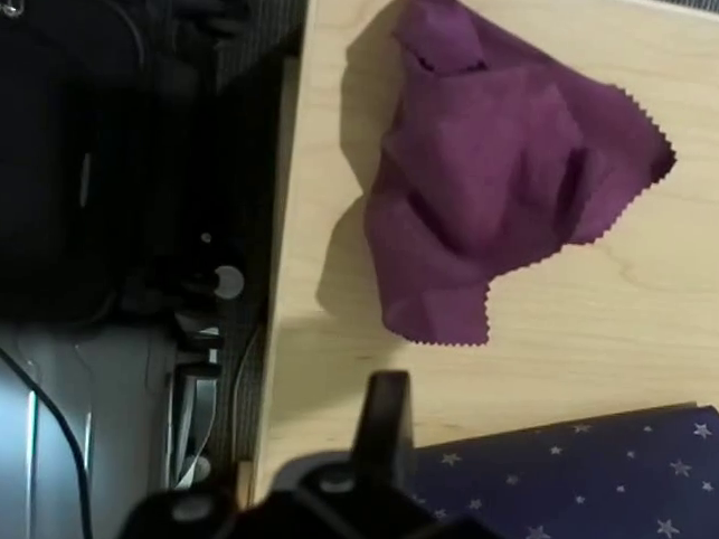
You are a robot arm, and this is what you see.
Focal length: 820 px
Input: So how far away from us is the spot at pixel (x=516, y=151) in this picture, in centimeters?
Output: about 26 cm
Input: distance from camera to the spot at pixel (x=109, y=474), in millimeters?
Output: about 984 mm
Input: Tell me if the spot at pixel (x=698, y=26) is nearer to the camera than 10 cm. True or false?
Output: false
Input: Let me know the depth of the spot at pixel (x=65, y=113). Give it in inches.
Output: about 31 in
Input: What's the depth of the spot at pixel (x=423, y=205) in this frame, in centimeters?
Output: about 27 cm
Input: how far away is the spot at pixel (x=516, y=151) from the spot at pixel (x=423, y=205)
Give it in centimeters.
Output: about 3 cm
